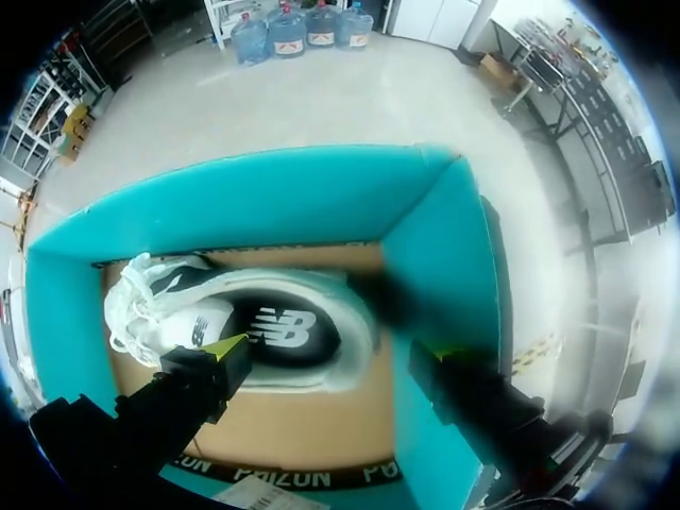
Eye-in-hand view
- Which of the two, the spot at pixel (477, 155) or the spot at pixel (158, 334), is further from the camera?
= spot at pixel (477, 155)
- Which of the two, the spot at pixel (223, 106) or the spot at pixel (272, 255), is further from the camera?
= spot at pixel (223, 106)
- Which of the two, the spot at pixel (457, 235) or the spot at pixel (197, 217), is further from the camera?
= spot at pixel (197, 217)
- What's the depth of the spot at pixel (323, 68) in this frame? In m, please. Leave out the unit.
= 0.267
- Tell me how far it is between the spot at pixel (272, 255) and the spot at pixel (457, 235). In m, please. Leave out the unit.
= 0.165
